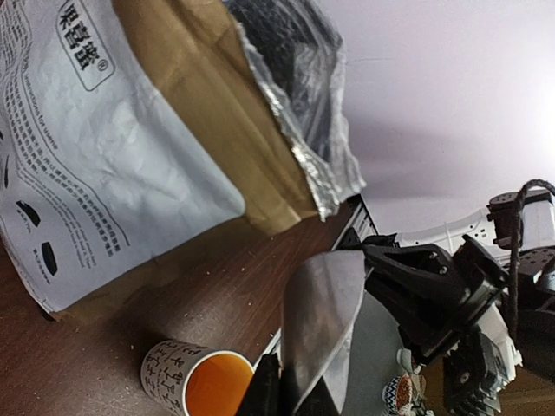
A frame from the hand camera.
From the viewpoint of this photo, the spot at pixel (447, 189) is six hundred sixty-three millimetres away.
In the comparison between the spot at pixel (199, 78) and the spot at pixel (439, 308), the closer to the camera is the spot at pixel (199, 78).
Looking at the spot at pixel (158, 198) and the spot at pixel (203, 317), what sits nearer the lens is the spot at pixel (158, 198).
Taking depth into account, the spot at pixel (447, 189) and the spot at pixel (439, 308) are five hundred eighty-eight millimetres apart.
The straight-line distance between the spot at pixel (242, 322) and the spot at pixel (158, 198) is three hundred fifty-two millimetres.
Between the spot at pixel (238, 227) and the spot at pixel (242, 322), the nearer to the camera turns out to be the spot at pixel (238, 227).
